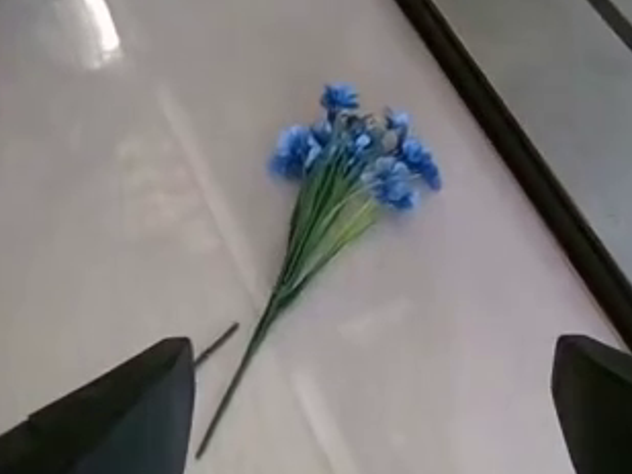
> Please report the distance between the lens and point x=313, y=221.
~49.8 cm
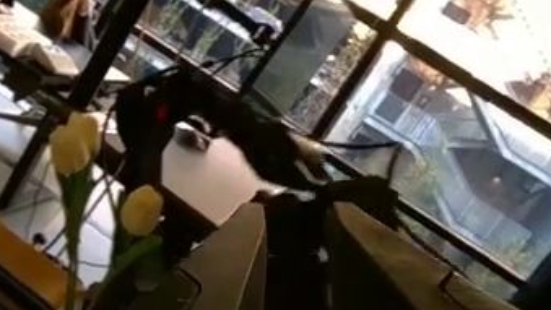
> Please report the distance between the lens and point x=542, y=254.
~331.9 cm
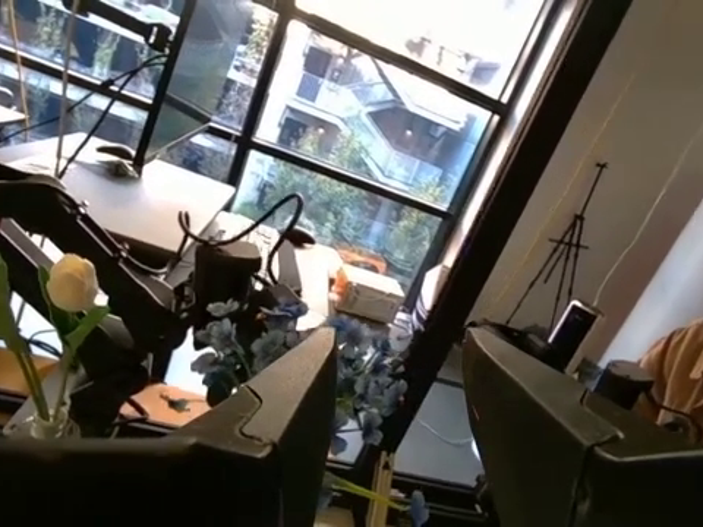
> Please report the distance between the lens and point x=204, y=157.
~319.2 cm
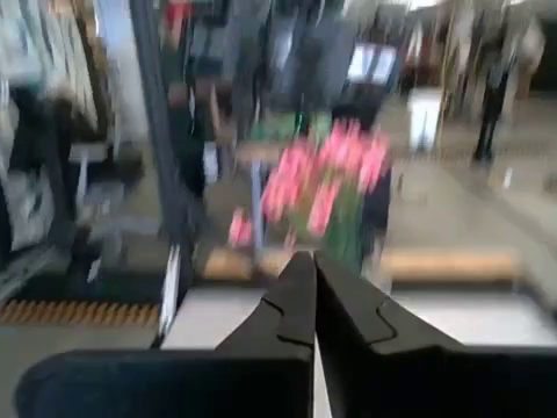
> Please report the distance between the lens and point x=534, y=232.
~270.8 cm
